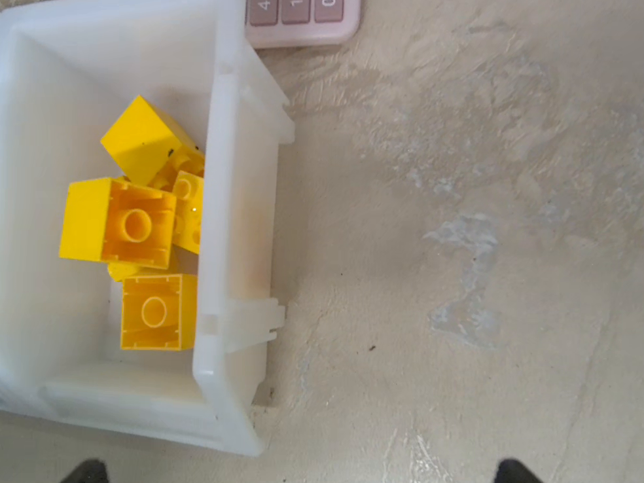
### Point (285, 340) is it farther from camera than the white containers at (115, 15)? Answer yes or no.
Yes

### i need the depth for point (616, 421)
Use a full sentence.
The camera sees point (616, 421) at a depth of 19.0 cm.

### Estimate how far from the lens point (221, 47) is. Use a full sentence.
The camera depth at point (221, 47) is 16.4 cm.

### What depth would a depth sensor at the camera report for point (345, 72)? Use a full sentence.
From the viewpoint of this photo, point (345, 72) is 23.5 cm away.

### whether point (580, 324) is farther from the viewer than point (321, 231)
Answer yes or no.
No

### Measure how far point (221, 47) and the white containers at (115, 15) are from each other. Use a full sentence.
A straight line from point (221, 47) to the white containers at (115, 15) would be 5.3 cm long.

